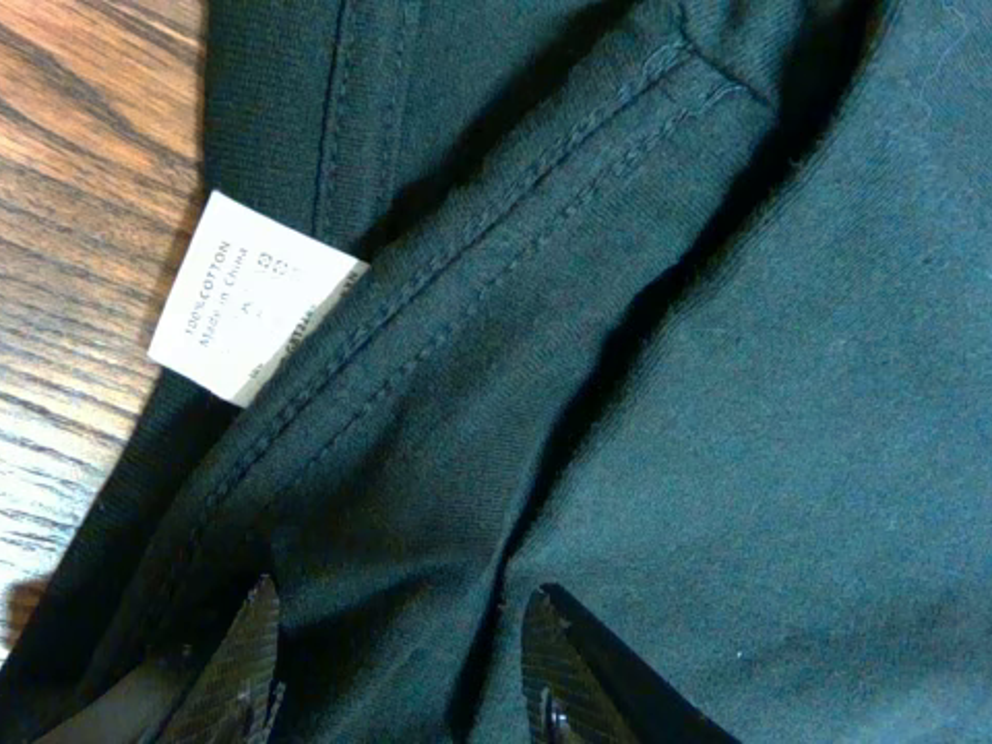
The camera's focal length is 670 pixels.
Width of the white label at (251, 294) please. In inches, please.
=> 0.8in or so.
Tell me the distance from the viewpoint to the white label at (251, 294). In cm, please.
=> The camera is 9.8cm from the white label at (251, 294).
